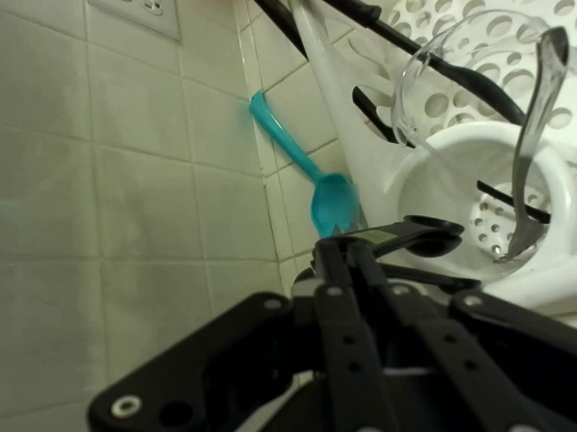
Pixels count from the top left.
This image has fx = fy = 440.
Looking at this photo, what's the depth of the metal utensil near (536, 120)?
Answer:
233 mm
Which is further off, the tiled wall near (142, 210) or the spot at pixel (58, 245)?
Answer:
the tiled wall near (142, 210)
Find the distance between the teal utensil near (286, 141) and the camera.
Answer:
526 mm
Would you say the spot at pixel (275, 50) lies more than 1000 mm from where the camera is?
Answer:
no
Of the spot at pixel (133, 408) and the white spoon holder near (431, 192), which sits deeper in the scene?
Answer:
the white spoon holder near (431, 192)
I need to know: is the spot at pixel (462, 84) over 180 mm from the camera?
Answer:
yes
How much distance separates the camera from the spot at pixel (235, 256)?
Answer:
492 mm
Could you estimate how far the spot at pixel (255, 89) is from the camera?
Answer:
585 mm
